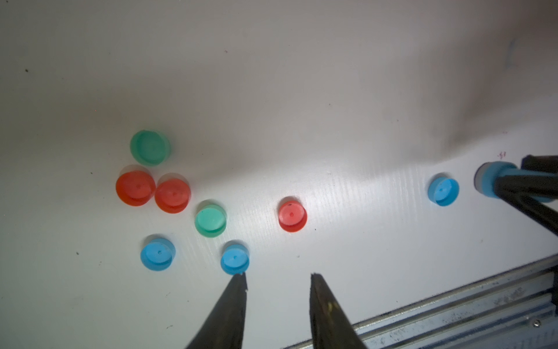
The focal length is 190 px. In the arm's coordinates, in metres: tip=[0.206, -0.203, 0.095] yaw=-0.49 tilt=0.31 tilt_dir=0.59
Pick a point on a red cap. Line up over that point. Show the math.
Red cap: pixel (134, 183)
Going straight down, the gripper lands at: (264, 213)
Gap right in the picture: about -0.105 m
Gap up in the picture: about 0.030 m
Picture right, in the arm's axes = (cos(yaw), sin(yaw)) = (cos(-0.49), sin(-0.49)) = (0.882, -0.471)
Picture up, in the arm's axes = (-sin(yaw), cos(yaw)) = (0.471, 0.882)
Move = gap right * picture right + gap up * picture up = -0.105 * (0.882, -0.471) + 0.030 * (0.471, 0.882) = (-0.078, 0.076) m
Target = tip + move = (0.206, -0.203) + (-0.078, 0.076) = (0.128, -0.127) m
Distance to move = sqrt((-0.078)^2 + 0.076^2) = 0.109 m
Lined up already (within 0.02 m)? 0.109 >= 0.02, so no
